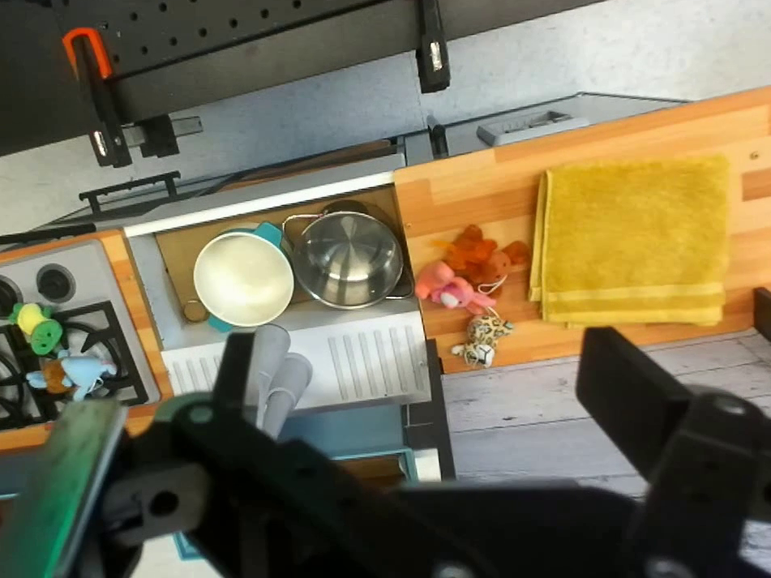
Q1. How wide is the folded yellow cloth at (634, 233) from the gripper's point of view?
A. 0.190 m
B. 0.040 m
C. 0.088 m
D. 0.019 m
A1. A. 0.190 m

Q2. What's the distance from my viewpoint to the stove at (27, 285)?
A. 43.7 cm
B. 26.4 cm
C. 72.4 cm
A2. C. 72.4 cm

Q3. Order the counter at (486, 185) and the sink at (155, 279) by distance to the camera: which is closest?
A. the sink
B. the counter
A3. B. the counter

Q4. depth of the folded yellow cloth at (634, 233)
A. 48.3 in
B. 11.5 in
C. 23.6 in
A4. C. 23.6 in

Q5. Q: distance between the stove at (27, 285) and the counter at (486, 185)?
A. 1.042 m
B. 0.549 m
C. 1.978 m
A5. B. 0.549 m

